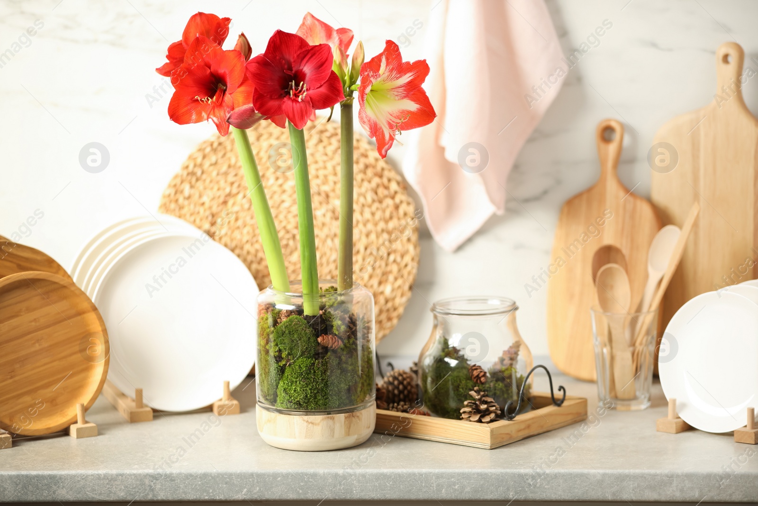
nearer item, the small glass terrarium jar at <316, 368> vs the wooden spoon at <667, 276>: The small glass terrarium jar.
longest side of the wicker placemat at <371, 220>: 0.4m.
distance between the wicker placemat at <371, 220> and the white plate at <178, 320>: 0.3m.
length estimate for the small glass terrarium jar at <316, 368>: 0.2m.
